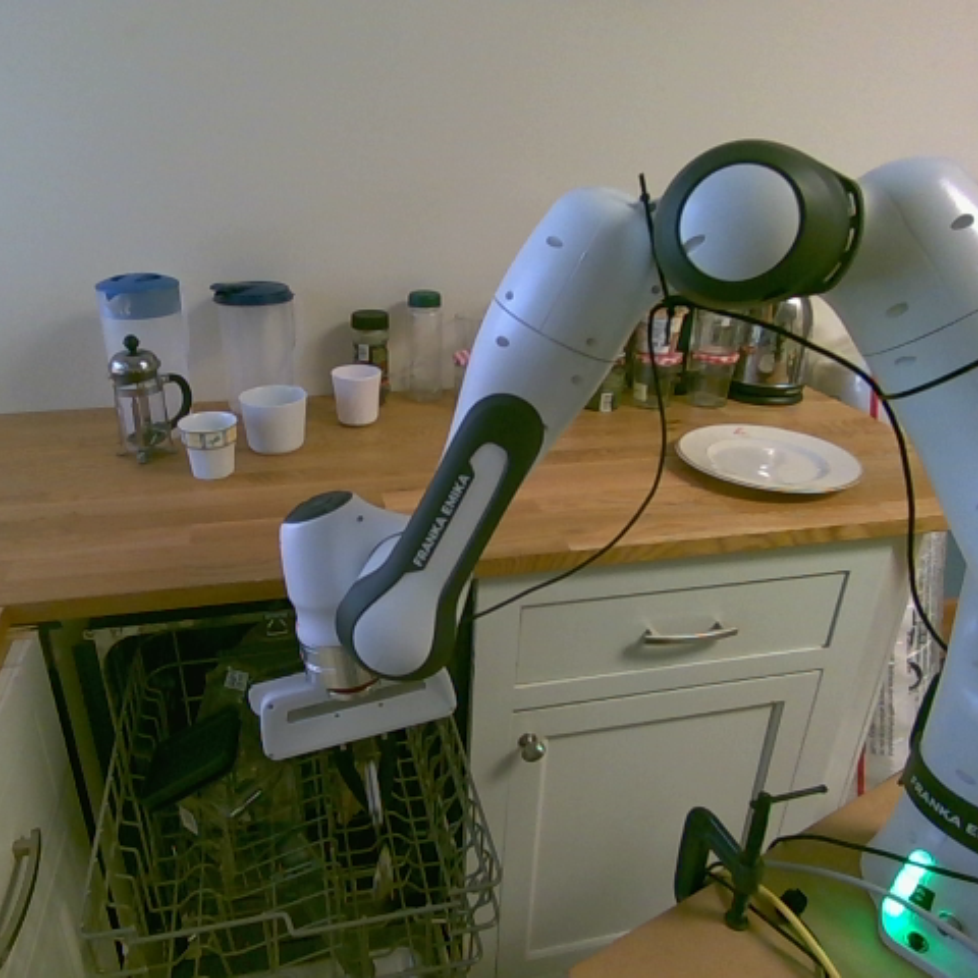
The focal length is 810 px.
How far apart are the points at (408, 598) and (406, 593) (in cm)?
0.4
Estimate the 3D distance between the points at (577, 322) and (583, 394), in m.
0.062
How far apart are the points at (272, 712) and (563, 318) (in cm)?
46.5
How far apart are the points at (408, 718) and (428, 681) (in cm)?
4.5
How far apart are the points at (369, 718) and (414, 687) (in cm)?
5.4
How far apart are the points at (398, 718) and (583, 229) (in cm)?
50.1
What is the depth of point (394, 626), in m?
0.642
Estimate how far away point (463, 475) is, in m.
0.617
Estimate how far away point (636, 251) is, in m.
0.585
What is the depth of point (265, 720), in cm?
79.7
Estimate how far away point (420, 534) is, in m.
0.631
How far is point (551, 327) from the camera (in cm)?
60.3
